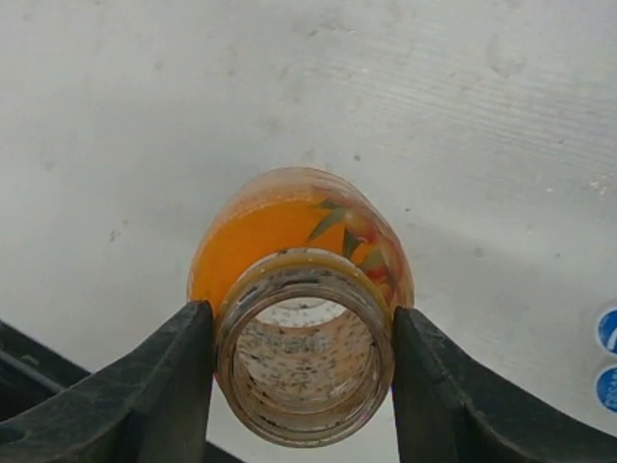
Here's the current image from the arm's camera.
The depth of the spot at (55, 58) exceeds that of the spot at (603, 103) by 0.156 m.
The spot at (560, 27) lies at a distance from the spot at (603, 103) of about 0.049 m.
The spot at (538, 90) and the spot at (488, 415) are 0.313 m apart.
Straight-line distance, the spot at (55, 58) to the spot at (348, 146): 0.257 m.
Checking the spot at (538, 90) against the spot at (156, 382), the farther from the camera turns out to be the spot at (538, 90).
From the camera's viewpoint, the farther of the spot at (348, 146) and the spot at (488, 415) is the spot at (348, 146).
